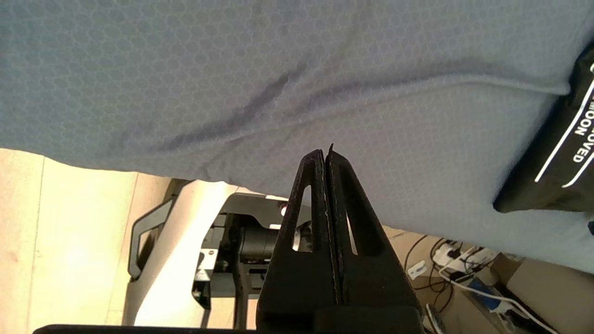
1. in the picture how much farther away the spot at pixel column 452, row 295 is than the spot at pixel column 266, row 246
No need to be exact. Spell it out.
twenty-five inches
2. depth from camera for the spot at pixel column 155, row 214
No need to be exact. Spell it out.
twenty-three inches
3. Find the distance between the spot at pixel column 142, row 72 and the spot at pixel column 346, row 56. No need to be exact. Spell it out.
five inches
